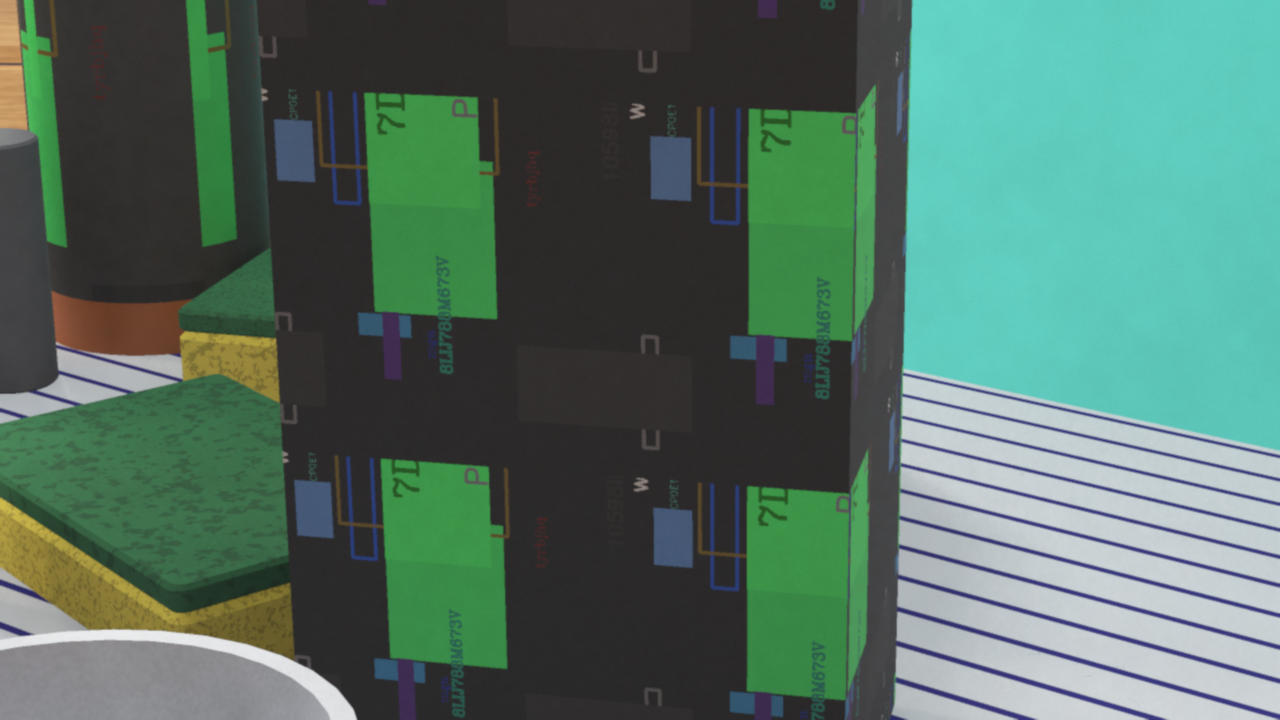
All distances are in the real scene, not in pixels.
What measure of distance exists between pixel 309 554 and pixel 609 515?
0.176ft

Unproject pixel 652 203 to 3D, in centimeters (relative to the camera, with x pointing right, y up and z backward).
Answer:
(0.2, 2.4, -39.5)

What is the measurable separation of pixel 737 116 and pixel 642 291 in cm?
3.3

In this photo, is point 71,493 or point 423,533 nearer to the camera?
point 423,533

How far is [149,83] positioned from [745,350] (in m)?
0.317

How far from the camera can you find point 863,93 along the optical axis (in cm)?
39.0

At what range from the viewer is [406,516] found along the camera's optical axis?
16.62 inches

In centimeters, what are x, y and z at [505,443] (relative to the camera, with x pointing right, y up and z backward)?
(-2.2, -1.4, -41.4)

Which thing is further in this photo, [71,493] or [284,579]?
[71,493]

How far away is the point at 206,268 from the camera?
27.26 inches

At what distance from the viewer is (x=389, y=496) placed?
42.2cm

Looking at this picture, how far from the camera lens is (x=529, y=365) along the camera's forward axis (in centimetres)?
40.8

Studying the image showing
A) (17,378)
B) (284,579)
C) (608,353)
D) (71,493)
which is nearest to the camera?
(608,353)

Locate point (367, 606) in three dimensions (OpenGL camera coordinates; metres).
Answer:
(-0.046, -0.042, -0.429)

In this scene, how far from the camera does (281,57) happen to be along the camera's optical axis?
40.2 cm

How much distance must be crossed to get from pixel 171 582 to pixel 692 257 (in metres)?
0.144

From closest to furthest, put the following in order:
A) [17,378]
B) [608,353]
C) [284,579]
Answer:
1. [608,353]
2. [284,579]
3. [17,378]

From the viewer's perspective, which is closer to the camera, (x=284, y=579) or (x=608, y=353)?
(x=608, y=353)

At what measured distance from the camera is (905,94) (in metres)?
0.441

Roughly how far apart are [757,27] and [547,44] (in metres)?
0.033

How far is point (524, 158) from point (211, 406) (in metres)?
0.204

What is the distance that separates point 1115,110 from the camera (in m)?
0.884

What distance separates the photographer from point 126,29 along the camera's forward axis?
26.21 inches
